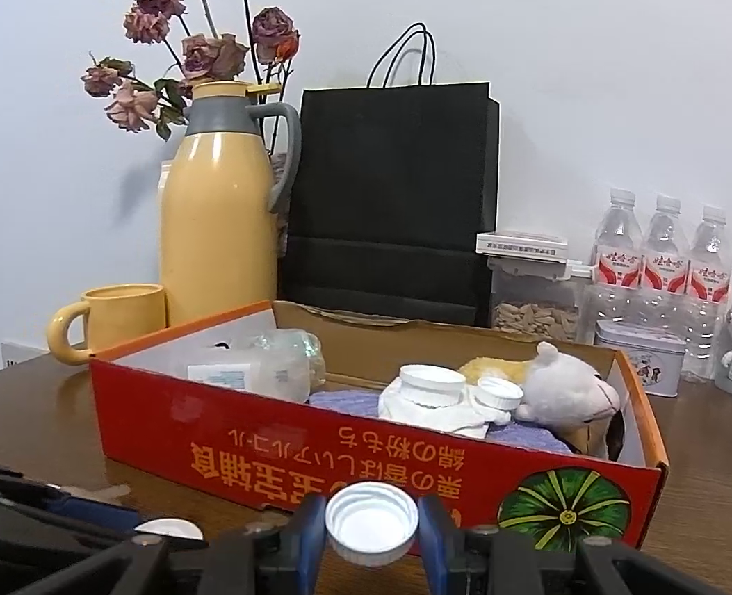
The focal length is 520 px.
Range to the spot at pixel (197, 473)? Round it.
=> ~27 centimetres.
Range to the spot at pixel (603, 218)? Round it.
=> ~63 centimetres.
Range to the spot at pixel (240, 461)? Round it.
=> ~26 centimetres.
